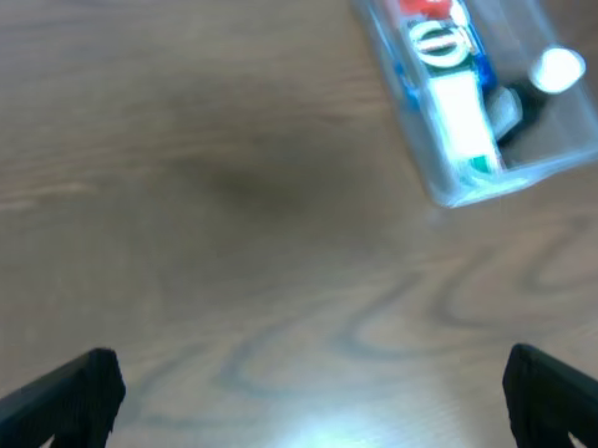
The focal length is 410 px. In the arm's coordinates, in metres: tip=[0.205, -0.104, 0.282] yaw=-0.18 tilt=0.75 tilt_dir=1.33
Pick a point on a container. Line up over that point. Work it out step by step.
Container: pixel (567, 142)
Where the gripper would land: (283, 353)
Error right in the picture ≈ 0.251 m
Error up in the picture ≈ 0.184 m
Picture right, in the arm's axes = (cos(yaw), sin(yaw)) = (cos(-0.18), sin(-0.18)) = (0.984, -0.179)
Picture up, in the arm's axes = (-sin(yaw), cos(yaw)) = (0.179, 0.984)
Move = error right × picture right + error up × picture up = 0.251 × (0.984, -0.179) + 0.184 × (0.179, 0.984) = (0.280, 0.136) m
Goal = tip + move = (0.205, -0.104) + (0.280, 0.136) = (0.485, 0.032) m
Length of the move = √(0.280² + 0.136²) = 0.311 m
Lined up to begin with (within 0.02 m)? 0.311 ≥ 0.02, so no
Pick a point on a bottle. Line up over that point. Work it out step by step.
Bottle: pixel (517, 101)
Where the gripper would land: (283, 353)
Error right in the picture ≈ 0.208 m
Error up in the picture ≈ 0.223 m
Picture right, in the arm's axes = (cos(yaw), sin(yaw)) = (cos(-0.18), sin(-0.18)) = (0.984, -0.179)
Picture up, in the arm's axes = (-sin(yaw), cos(yaw)) = (0.179, 0.984)
Move = error right × picture right + error up × picture up = 0.208 × (0.984, -0.179) + 0.223 × (0.179, 0.984) = (0.245, 0.182) m
Goal = tip + move = (0.205, -0.104) + (0.245, 0.182) = (0.450, 0.078) m
Length of the move = √(0.245² + 0.182²) = 0.305 m
Lined up to begin with (within 0.02 m)? 0.305 ≥ 0.02, so no
